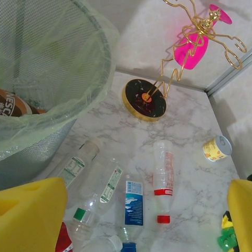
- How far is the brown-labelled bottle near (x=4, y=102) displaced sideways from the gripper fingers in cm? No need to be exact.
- Left: 20 centimeters
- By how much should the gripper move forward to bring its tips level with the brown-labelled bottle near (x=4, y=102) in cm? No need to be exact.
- Approximately 20 centimeters
